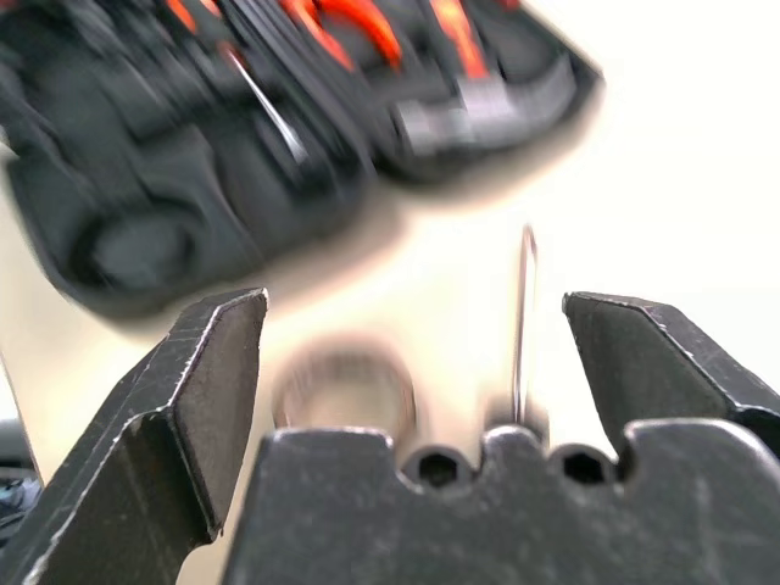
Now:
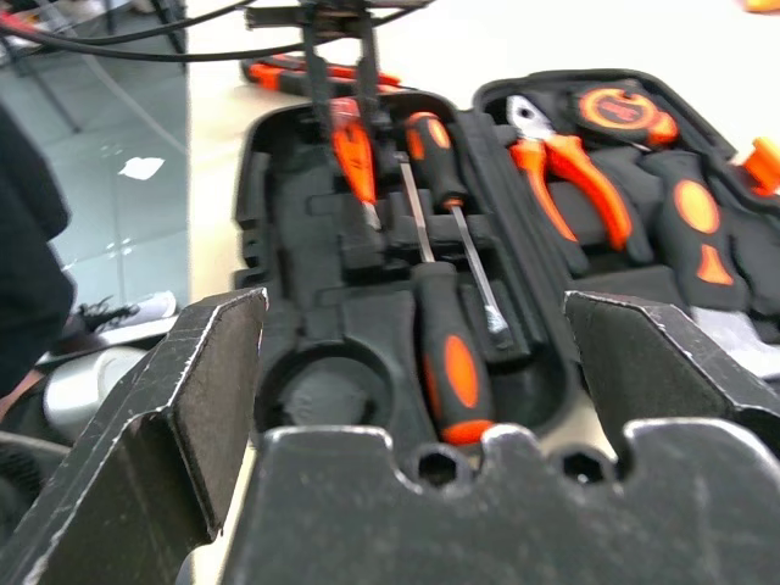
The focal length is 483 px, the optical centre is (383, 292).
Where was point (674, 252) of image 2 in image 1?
[443, 61]
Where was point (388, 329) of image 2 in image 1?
[189, 175]
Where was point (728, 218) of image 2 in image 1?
[480, 27]
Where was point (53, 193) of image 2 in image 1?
out of view
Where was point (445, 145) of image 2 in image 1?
[210, 3]
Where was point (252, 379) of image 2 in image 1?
on the gripper
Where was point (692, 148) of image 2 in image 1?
out of view
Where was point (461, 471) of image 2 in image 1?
on the gripper
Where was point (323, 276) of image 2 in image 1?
[111, 153]
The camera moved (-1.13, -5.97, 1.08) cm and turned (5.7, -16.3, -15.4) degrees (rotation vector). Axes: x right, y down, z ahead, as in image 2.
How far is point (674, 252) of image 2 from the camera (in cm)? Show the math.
In image 1: (443, 61)
Lens distortion: small
Corrected for the turn = (443, 61) rotated by (-5.7, 16.3, 15.4) degrees = (643, 142)
Disparity in y = 142 - 252 = -110 px
Pixels from centre = 142 - 292 = -150 px
Depth = (focal length * move down - pixels from centre * move ahead) / disparity = (483 * (-5.97) - (-150) * 1.08) / (-110) = (-2883.51 - (-162)) / (-110) = -2721.51 / (-110) = 24.7 cm
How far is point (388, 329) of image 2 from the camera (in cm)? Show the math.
In image 1: (189, 175)
Lens distortion: small
Corrected for the turn = (189, 175) rotated by (-5.7, 16.3, 15.4) degrees = (365, 204)
Disparity in y = 204 - 329 = -125 px
Pixels from centre = 204 - 292 = -88 px
Depth = (focal length * move down - pixels from centre * move ahead) / disparity = (483 * (-5.97) - (-88) * 1.08) / (-125) = (-2883.51 - (-95.04)) / (-125) = -2788.47 / (-125) = 22.3 cm
